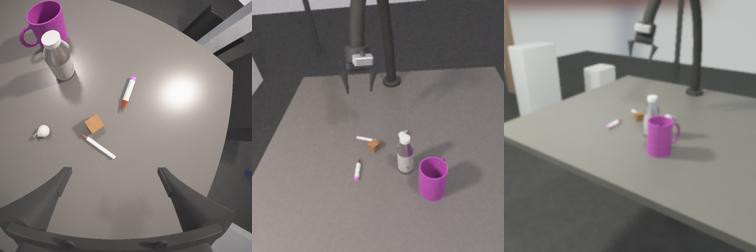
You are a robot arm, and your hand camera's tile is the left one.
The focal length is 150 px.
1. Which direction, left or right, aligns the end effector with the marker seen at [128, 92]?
right
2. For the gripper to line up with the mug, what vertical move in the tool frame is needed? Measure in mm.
up by 257
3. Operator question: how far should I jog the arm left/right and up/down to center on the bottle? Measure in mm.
left by 95 / up by 122
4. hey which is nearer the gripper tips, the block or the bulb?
block
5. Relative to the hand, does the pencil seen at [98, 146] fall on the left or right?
left
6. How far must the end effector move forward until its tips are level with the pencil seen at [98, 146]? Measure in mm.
207
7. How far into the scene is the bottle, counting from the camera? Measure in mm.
213
